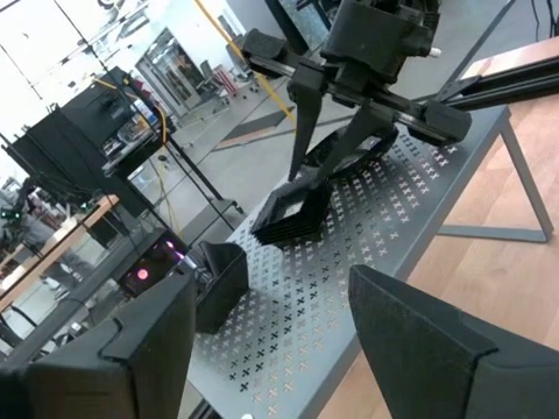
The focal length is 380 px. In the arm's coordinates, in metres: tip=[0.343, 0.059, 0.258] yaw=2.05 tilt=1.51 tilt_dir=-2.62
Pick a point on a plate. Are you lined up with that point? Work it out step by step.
Plate: at (291, 214)
Spot straight below the gripper: below the image
Gap right in the image ≈ -0.007 m
Gap up in the image ≈ 0.211 m
Image right, in the arm's axes = (cos(yaw), sin(yaw)) = (cos(2.05), sin(2.05)) = (-0.461, 0.887)
Image up, in the arm's axes = (-sin(yaw), cos(yaw)) = (-0.887, -0.461)
Move = gap right · image right + gap up · image up = -0.007 · (-0.461, 0.887) + 0.211 · (-0.887, -0.461) = (-0.184, -0.103) m
New position = tip + move = (0.343, 0.059) + (-0.184, -0.103) = (0.159, -0.044) m
Length of the move = √((-0.184)² + (-0.103)²) = 0.211 m
Lined up (within 0.02 m)? 0.211 ≥ 0.02, so no
